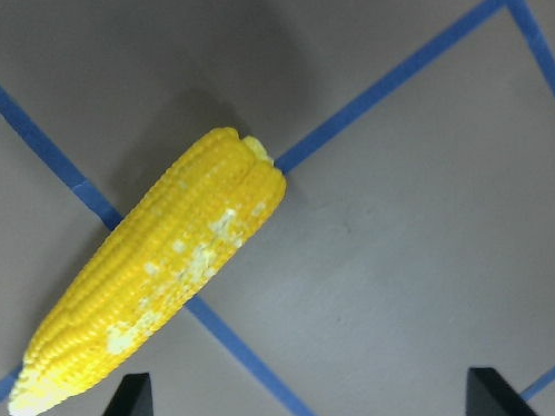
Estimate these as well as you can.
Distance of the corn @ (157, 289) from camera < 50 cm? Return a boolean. True
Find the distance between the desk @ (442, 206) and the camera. 29.7 cm.
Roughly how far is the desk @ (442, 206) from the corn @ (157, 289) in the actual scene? 16.5 cm.
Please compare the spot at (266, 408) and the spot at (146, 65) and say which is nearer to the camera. The spot at (146, 65).
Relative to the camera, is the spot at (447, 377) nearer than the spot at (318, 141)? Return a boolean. False
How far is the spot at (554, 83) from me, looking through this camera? 29.0 cm.
